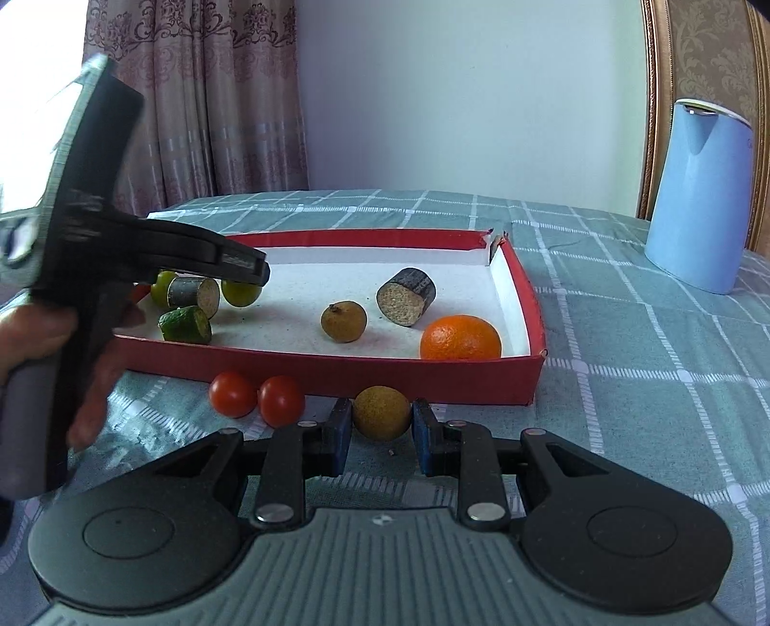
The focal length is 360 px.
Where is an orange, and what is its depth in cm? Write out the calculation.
Position in the image: (461, 338)
Edge pixels: (420, 338), (500, 338)
Apparent size = 500 - 420 = 80 px
Physical size: about 4.4 cm
Depth = focal length * physical size / apparent size = 360 * 4.4 / 80 = 19.8 cm
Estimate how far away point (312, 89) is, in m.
1.173
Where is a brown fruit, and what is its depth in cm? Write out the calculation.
Position in the image: (381, 413)
Edge pixels: (381, 385), (381, 442)
Apparent size = 442 - 385 = 57 px
Physical size: about 2.2 cm
Depth = focal length * physical size / apparent size = 360 * 2.2 / 57 = 13.9 cm
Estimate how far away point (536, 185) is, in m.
0.977
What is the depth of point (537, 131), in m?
0.892
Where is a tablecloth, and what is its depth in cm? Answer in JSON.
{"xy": [650, 385], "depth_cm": 18.8}
